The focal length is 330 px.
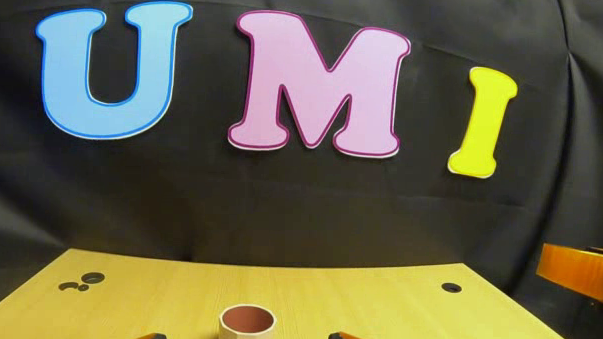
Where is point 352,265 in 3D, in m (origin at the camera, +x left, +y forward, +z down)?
(-0.133, 0.760, 0.267)

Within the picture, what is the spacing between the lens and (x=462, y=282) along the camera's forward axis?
705 millimetres

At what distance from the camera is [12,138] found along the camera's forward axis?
0.49 metres

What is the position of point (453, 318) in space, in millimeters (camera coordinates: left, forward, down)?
(-327, 540, 330)

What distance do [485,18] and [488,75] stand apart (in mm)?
168

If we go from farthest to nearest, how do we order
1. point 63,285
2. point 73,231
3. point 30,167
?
point 73,231
point 30,167
point 63,285

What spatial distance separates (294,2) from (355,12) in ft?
0.40

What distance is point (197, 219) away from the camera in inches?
25.94

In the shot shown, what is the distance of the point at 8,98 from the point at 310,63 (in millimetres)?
654

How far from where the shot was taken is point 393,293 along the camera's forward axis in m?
0.64

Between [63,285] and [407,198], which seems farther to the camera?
[407,198]

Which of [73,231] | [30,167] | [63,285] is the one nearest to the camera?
[63,285]

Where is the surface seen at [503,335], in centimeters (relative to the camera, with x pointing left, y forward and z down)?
(-42.8, 46.8, 35.3)

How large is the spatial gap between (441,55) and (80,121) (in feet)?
2.53

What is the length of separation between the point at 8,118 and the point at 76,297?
472 millimetres

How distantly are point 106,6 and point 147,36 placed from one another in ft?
0.42

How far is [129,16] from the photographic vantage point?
1.595ft

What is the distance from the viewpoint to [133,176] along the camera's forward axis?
60.0cm

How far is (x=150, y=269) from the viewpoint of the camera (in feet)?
2.02

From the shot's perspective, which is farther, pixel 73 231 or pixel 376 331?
pixel 73 231

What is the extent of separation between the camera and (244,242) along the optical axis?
69.6cm

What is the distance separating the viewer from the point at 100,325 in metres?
0.39

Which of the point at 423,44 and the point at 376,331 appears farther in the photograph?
the point at 423,44
